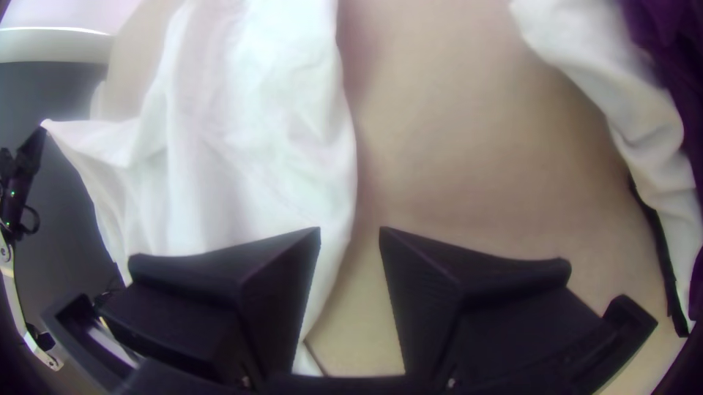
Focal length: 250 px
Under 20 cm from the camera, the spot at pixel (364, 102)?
yes
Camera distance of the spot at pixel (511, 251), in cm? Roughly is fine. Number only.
11
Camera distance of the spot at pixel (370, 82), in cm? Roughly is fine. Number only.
13
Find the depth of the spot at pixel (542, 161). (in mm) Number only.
98
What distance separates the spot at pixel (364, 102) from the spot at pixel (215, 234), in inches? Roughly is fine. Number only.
5
